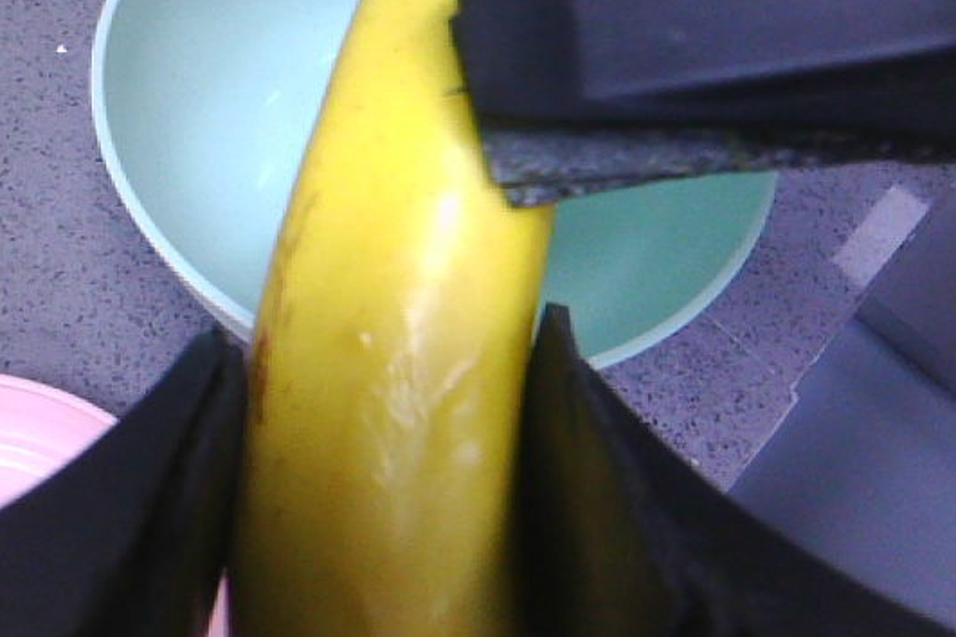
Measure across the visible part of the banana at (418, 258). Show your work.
Physical size ≈ 3.5 cm
Opposite edges: (276, 246), (542, 270)
Size in pixels = sqrt((542 - 276)^2 + (270 - 246)^2) = 267 px
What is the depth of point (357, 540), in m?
0.10
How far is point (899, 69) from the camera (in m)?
0.09
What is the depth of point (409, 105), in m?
0.12
